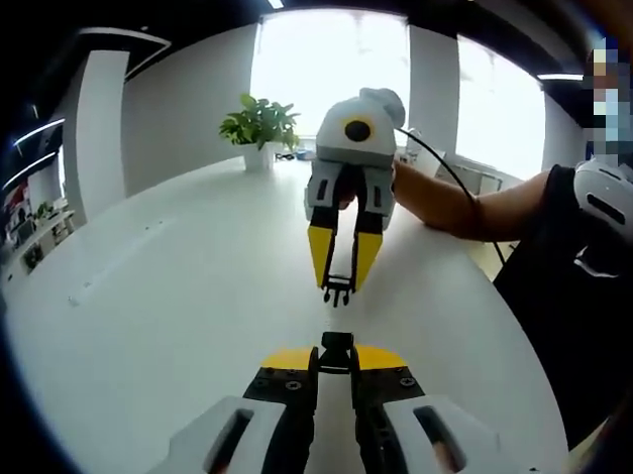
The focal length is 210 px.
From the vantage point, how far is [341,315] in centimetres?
18.7

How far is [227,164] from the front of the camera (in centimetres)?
123.2

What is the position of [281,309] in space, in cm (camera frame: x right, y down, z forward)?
(-3.4, 6.8, 19.4)

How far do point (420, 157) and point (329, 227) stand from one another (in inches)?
69.71

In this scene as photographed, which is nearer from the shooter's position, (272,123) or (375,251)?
(375,251)

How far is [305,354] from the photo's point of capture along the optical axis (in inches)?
3.79

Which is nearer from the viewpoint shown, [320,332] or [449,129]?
[320,332]

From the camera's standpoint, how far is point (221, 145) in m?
2.04

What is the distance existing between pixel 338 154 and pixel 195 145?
247.2 cm

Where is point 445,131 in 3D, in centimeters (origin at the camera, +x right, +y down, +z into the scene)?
(135.0, -115.3, 178.8)

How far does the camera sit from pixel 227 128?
32.69 inches

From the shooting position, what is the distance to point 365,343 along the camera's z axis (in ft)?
0.52

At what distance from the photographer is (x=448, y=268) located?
0.811 ft

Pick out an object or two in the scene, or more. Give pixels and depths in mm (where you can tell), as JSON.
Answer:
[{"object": "buckle", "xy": [337, 347], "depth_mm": 116}, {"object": "white power strip", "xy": [115, 262]}, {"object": "large white table", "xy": [178, 327], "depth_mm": 162}, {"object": "potted plant", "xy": [260, 127], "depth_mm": 788}]

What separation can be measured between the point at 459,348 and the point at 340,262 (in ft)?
0.56

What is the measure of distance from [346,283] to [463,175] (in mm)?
2486

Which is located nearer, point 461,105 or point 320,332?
point 320,332

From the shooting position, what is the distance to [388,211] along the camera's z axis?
18.3cm
